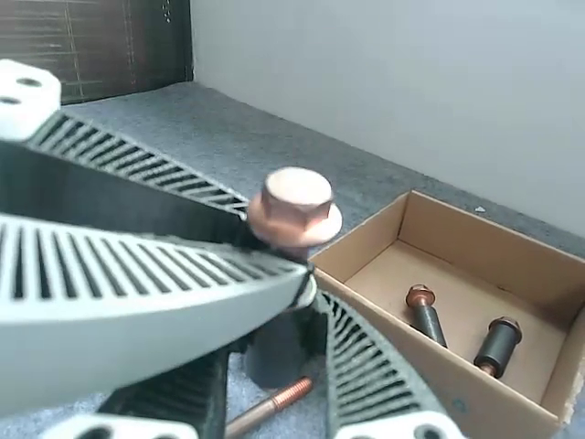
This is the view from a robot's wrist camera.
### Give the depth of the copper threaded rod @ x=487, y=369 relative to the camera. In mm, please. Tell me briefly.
252 mm from the camera.

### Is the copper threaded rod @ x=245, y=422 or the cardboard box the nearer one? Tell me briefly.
That would be the copper threaded rod.

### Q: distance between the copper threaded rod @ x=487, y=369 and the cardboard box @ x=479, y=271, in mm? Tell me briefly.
That's roughly 107 mm.

